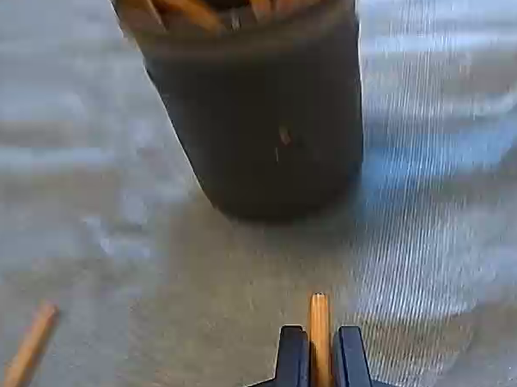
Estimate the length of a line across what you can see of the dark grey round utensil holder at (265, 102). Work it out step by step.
Real size ≈ 7.1 cm
Opposite edges: (148, 74), (359, 72)
Apparent size = √((359 − 148)² + (74 − 72)²) = 211 px
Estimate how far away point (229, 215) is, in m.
0.22
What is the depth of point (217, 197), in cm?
21.4
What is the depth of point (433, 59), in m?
0.27
